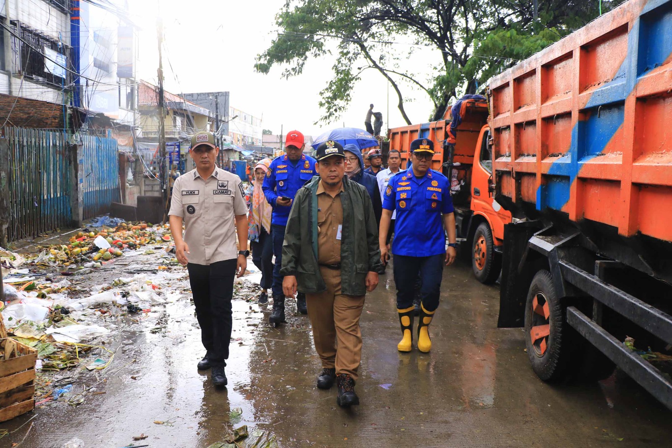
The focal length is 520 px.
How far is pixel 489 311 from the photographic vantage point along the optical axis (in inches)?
252

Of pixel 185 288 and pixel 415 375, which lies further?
pixel 185 288

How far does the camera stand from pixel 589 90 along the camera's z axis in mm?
3371

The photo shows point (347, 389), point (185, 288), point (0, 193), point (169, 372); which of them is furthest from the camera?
point (0, 193)

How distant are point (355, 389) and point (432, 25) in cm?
1653

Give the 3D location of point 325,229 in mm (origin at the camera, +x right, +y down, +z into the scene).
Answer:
(-78, 41, 3785)

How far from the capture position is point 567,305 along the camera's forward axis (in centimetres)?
386

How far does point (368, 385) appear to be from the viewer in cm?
408

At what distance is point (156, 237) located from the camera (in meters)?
12.3

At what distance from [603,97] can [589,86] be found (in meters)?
0.31

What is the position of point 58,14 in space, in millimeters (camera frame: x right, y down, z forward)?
(-11179, -8407, 20984)

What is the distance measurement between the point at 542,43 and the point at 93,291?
10.2 meters

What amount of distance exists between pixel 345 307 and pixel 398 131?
972 cm

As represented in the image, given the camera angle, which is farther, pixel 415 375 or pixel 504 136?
pixel 504 136

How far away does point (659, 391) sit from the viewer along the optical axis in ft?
8.48

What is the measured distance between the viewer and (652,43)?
271 cm

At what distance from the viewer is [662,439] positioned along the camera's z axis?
10.6 ft

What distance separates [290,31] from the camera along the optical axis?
1827 centimetres

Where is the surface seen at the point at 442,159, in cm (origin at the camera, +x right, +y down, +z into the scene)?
(202, -122, 990)

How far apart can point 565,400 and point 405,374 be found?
1.21 m

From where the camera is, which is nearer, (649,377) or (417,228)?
(649,377)

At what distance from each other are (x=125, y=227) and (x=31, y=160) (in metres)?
2.90

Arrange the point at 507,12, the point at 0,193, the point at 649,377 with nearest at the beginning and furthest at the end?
the point at 649,377 < the point at 0,193 < the point at 507,12
